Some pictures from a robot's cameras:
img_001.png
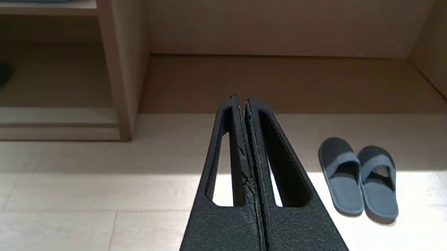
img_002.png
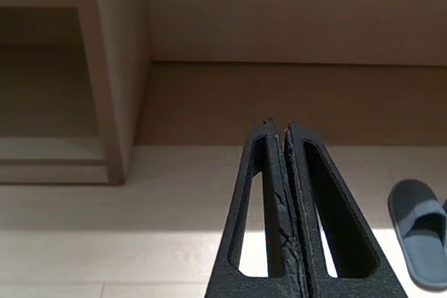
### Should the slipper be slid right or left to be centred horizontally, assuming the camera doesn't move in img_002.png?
Left.

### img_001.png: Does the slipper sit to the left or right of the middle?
Right.

